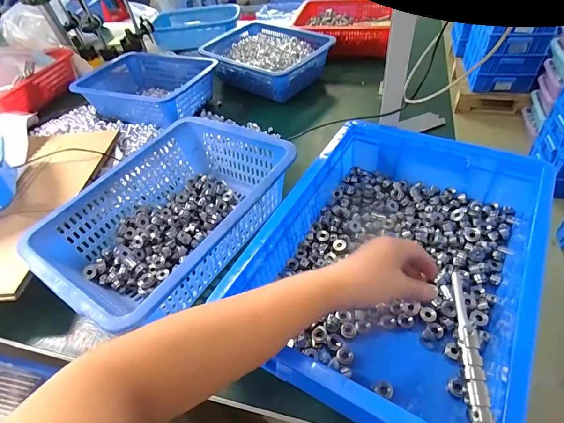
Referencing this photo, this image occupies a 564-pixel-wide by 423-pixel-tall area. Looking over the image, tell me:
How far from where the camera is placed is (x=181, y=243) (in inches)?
21.75

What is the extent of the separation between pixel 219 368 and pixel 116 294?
30.0cm

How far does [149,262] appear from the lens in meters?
0.54

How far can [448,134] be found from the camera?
28.77 inches

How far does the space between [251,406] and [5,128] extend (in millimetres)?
818

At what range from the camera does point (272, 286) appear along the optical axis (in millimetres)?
325

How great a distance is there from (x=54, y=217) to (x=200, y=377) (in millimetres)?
383

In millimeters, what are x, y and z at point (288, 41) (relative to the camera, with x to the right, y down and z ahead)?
(17, -453, 912)

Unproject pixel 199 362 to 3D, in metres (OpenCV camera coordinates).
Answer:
(-0.071, 0.131, 0.296)

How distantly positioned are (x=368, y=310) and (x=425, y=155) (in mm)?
276

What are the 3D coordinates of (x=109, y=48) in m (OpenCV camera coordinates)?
(-0.554, -0.524, 1.096)

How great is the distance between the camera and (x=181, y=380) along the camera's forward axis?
0.29 metres

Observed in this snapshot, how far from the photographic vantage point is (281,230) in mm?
462

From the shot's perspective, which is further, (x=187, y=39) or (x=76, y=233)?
(x=187, y=39)

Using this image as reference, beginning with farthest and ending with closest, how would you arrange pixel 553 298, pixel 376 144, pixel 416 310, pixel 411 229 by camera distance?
pixel 553 298 > pixel 376 144 > pixel 411 229 > pixel 416 310

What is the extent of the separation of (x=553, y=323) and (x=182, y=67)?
1.49 m

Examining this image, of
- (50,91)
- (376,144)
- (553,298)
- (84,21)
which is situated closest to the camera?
(376,144)

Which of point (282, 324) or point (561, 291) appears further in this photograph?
point (561, 291)

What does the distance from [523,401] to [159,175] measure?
595 mm

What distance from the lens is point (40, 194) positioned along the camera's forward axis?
640 mm

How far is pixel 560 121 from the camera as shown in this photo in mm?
1514

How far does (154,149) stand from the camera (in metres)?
0.61
